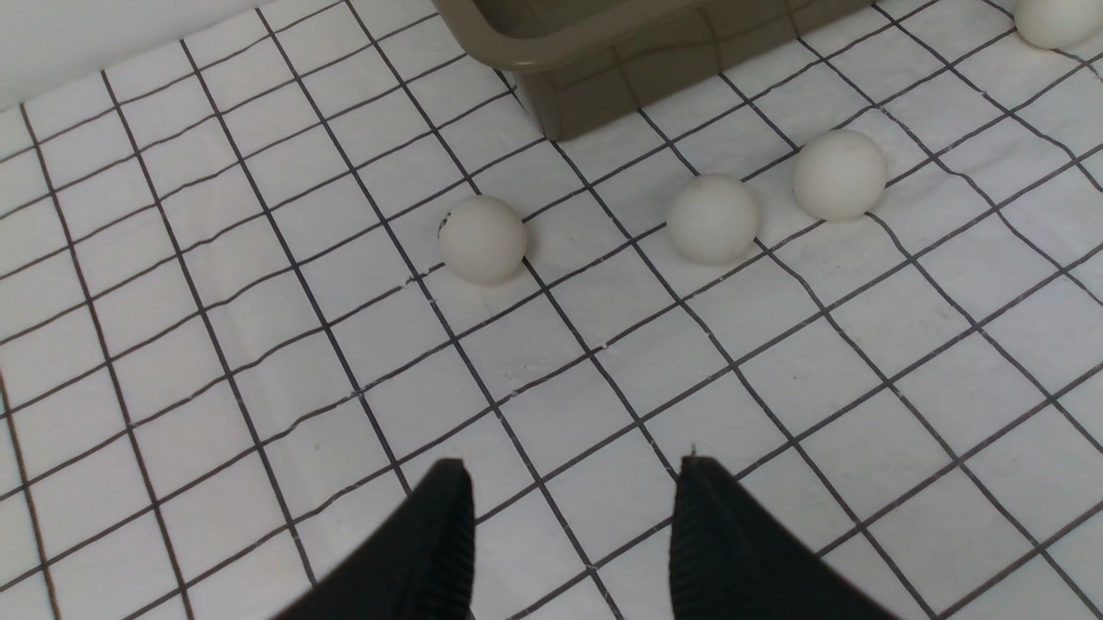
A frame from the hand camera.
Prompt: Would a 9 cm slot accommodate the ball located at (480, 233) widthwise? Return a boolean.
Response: True

